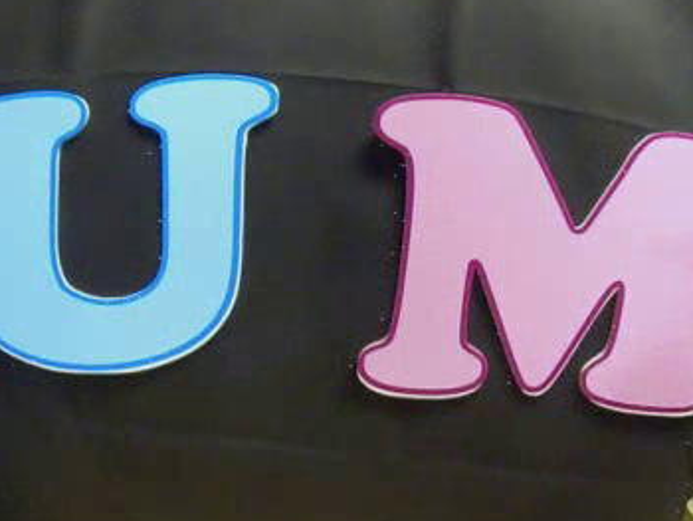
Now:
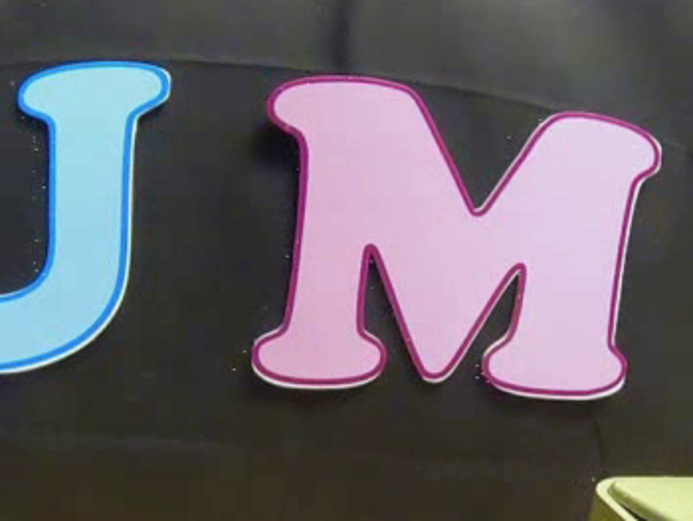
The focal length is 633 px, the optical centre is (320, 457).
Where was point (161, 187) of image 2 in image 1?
[269, 198]
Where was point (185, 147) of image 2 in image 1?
[291, 159]
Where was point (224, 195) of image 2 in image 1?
[331, 207]
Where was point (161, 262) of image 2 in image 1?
[269, 271]
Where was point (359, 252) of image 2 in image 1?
[463, 267]
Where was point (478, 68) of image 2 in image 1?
[575, 86]
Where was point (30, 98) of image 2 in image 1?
[142, 108]
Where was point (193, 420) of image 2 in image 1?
[298, 425]
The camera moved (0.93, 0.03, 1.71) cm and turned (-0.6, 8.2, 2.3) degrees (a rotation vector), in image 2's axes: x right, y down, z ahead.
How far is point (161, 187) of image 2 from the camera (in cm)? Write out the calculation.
Match in image 1: (269, 198)
Lens distortion: too large to triangulate
Estimated depth ≈ 46.6 cm
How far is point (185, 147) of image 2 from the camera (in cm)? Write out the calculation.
Match in image 1: (291, 159)
Lens distortion: too large to triangulate
Estimated depth ≈ 45.4 cm
